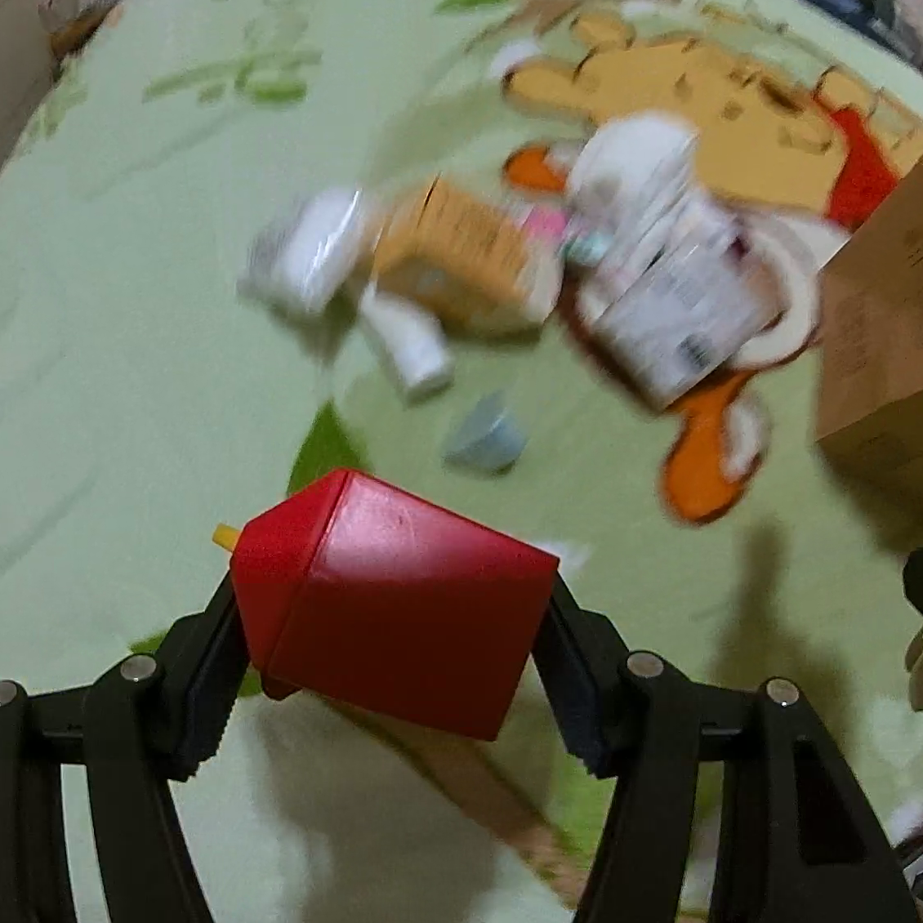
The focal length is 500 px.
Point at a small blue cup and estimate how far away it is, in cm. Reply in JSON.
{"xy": [485, 439], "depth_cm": 23.0}
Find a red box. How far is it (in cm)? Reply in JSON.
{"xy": [391, 602], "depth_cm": 8.3}
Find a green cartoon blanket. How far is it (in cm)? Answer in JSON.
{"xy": [81, 381], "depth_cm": 29.2}
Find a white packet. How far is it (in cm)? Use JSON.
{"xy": [669, 300], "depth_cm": 21.9}
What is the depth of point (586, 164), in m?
0.254
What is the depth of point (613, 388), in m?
0.256
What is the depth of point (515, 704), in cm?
21.3
